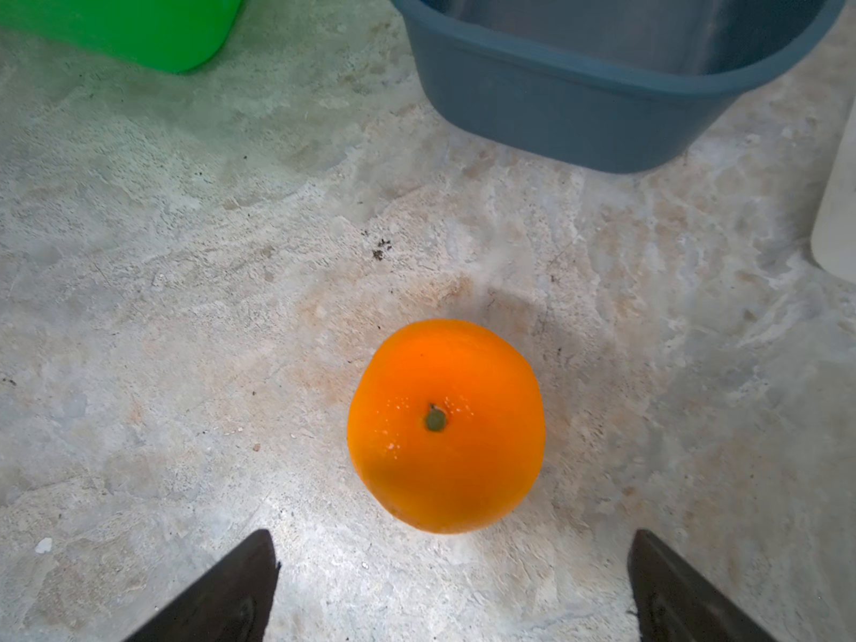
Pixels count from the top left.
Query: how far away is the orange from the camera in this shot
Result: around 12.0 centimetres
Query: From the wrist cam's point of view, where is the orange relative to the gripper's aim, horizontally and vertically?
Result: 0.1 centimetres left and 1.3 centimetres up
